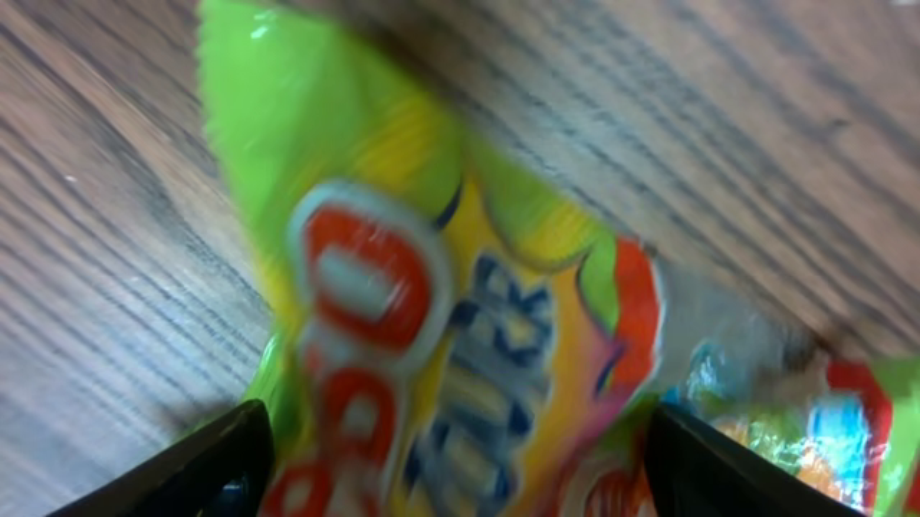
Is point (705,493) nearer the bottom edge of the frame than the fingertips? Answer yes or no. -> yes
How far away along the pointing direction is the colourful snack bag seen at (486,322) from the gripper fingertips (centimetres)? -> roughly 1.3 centimetres
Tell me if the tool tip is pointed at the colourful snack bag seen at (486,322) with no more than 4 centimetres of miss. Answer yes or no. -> yes
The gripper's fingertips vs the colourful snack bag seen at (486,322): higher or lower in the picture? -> lower
